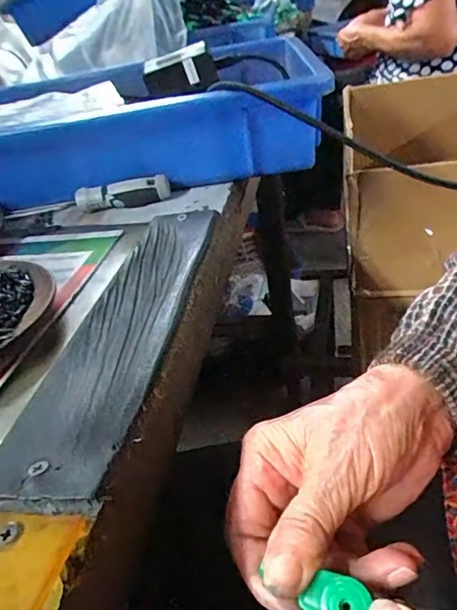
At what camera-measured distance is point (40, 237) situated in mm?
388

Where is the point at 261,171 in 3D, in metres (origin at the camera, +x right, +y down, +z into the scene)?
(0.028, -0.113, 0.405)

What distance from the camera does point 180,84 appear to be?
0.573m

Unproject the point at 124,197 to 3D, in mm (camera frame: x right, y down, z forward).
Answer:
(-88, -91, 405)

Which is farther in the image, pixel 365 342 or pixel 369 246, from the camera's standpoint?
pixel 365 342

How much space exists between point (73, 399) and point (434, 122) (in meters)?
0.851

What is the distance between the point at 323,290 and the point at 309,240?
27.20 inches

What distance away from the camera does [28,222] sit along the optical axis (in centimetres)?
42.5

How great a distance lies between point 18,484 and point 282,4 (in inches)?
68.27

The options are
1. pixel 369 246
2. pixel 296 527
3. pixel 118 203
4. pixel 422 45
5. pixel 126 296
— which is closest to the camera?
pixel 296 527

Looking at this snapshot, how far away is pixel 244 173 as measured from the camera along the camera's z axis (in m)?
0.407

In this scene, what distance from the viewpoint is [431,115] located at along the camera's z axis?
844mm

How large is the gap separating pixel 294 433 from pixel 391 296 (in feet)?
1.337

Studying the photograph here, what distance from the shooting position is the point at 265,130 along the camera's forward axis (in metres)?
0.376

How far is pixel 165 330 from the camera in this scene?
0.233m

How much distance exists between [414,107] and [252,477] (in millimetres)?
826

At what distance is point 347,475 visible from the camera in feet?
0.644

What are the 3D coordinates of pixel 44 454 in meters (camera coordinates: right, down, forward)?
(-0.069, 0.056, 0.179)

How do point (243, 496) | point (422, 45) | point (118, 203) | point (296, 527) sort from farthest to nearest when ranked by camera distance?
point (422, 45)
point (118, 203)
point (243, 496)
point (296, 527)

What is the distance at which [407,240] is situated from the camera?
54.2 centimetres

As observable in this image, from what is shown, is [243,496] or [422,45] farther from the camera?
[422,45]

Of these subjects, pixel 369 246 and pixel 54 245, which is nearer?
pixel 54 245

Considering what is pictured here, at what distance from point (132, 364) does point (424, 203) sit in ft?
1.390
